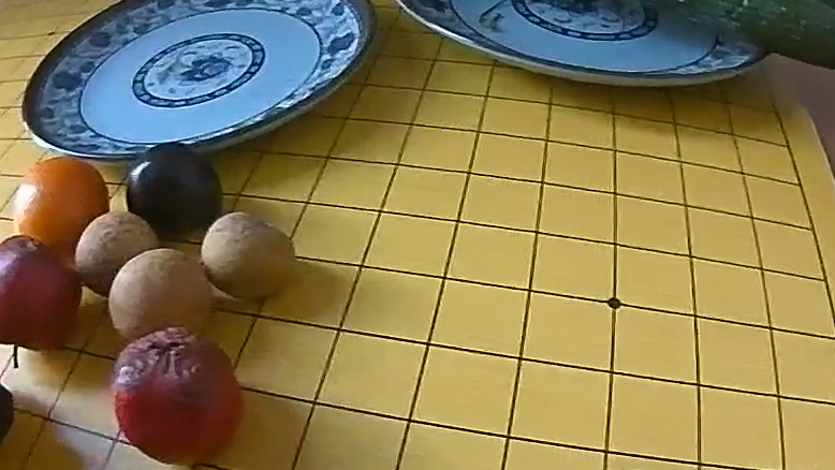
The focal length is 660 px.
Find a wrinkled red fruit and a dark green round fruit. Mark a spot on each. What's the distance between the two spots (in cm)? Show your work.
Wrinkled red fruit: at (175, 386), depth ≈ 13.2 cm
Dark green round fruit: at (170, 182), depth ≈ 18.1 cm
Difference in the image plane ≈ 5.5 cm
Depth difference = 18.1 − 13.2 = 4.9 cm
Total distance = √(difference in the image plane² + depth difference²) = √(5.5² + 4.9²) = 7.4 cm
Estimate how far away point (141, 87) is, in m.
0.25
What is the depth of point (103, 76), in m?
0.26
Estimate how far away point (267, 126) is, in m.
0.20
